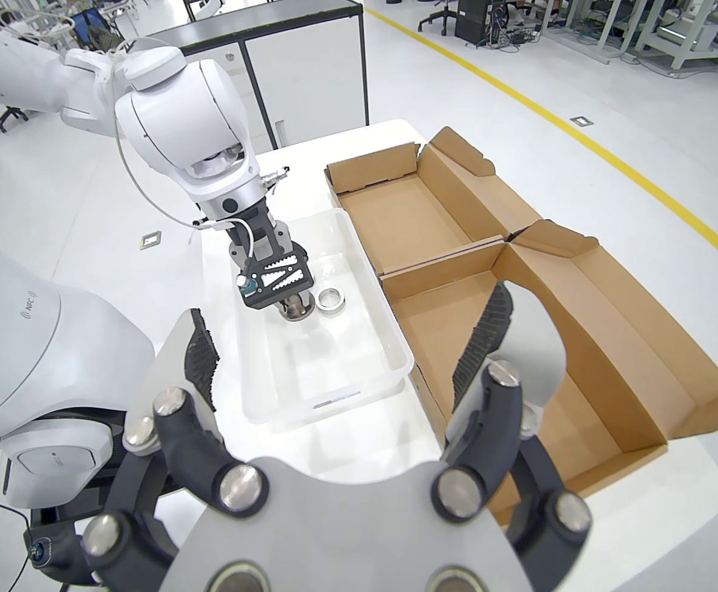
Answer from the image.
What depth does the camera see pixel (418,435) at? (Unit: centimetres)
37.3 cm from the camera.
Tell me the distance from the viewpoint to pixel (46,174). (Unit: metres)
Roughly 2.153 m from the viewpoint.
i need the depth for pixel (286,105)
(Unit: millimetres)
Roughly 967 mm.
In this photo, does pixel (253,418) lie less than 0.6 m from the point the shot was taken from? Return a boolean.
True
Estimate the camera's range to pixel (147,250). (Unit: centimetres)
The depth is 150.7 cm.
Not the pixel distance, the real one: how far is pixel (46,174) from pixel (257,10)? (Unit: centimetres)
Around 250.6 cm, point to point.
